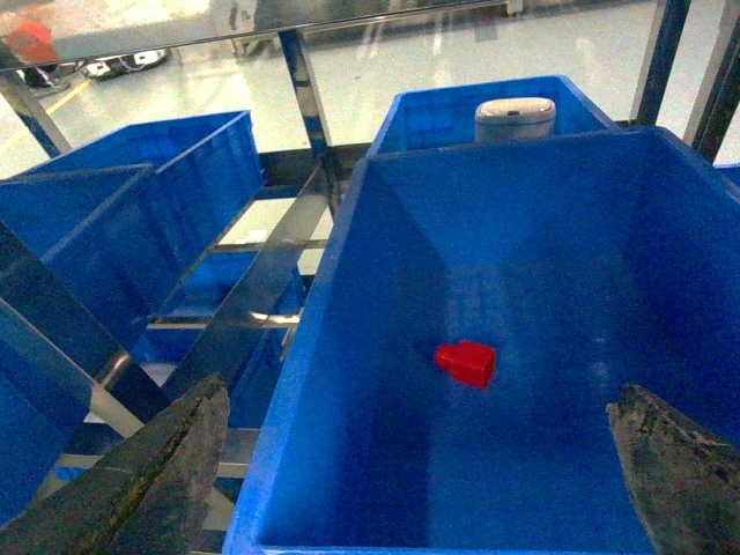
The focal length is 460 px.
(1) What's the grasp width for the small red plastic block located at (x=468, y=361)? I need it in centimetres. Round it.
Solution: Best guess: 4 cm.
